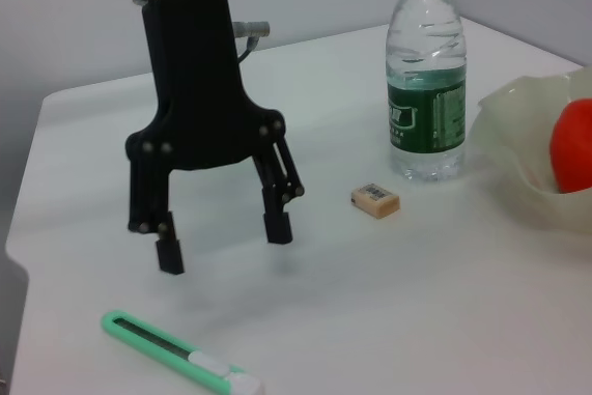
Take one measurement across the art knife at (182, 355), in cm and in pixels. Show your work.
Actual size ≈ 1.7 cm
Endpoints: (175, 371), (188, 344)
Size in the image = √((188 − 175)² + (371 − 344)²) = 30 px
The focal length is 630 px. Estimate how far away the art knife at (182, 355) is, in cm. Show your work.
Depth = focal length × actual size / size in the image = 630 × 1.7 / 30 = 35.7 cm
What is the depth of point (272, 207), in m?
0.38
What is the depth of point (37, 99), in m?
0.88
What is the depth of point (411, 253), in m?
0.43
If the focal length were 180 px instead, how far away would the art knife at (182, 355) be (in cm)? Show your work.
Depth = focal length × actual size / size in the image = 180 × 1.7 / 30 = 10.2 cm
